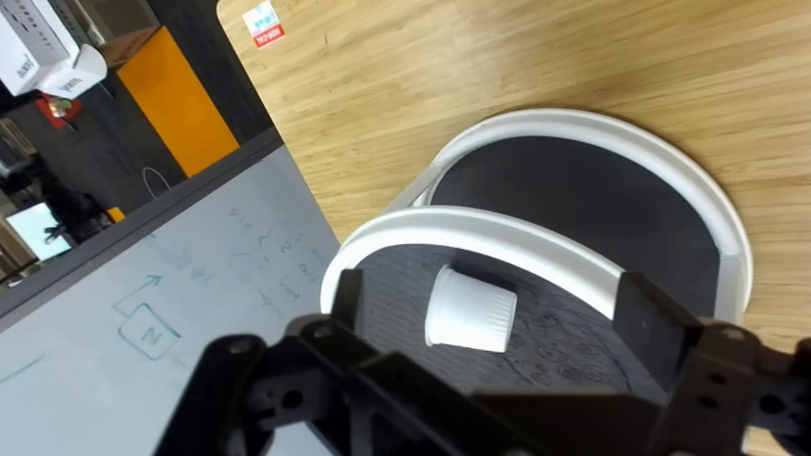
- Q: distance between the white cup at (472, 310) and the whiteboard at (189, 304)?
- roughly 85.0 cm
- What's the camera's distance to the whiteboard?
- roughly 95.4 cm
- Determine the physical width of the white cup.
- roughly 4.9 cm
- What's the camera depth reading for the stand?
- roughly 25.8 cm
